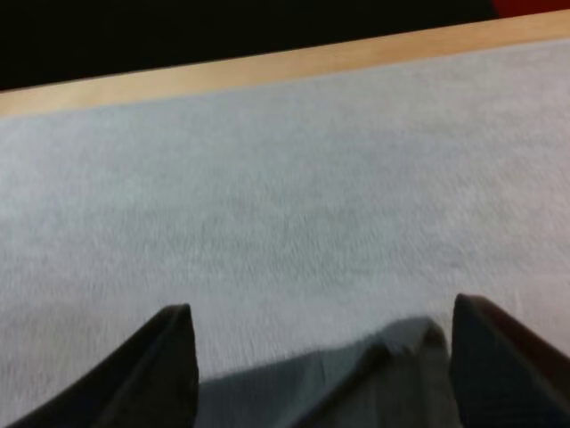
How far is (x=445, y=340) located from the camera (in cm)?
32.1

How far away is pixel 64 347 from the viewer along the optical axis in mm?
414

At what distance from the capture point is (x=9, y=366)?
1.386ft

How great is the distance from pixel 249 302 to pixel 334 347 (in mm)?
71

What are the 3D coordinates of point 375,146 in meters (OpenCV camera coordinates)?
(0.063, -0.057, 0.409)

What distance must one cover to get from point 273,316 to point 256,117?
0.187 m

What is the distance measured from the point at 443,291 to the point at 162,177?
0.852ft

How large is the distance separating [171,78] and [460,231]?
1.080 ft

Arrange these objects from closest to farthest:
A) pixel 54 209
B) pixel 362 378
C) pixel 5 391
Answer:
pixel 362 378 → pixel 5 391 → pixel 54 209

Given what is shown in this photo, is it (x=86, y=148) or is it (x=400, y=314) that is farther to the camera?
(x=86, y=148)

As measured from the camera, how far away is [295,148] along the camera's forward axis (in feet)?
1.430

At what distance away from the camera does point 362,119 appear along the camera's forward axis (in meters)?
0.427

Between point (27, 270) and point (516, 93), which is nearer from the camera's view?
point (516, 93)

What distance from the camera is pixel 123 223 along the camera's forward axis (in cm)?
46.0

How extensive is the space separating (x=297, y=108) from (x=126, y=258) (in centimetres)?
18.7

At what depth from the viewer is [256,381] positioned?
1.141 feet

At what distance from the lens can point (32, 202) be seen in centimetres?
51.4

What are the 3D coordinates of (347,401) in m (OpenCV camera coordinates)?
(0.033, 0.106, 0.321)

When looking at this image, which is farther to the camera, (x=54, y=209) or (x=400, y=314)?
(x=54, y=209)

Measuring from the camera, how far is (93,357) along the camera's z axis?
40.0 cm

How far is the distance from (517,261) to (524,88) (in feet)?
0.447

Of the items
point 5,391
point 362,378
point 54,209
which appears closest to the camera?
point 362,378

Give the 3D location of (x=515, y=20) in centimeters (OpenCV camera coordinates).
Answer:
(17.7, -16.0, 43.1)
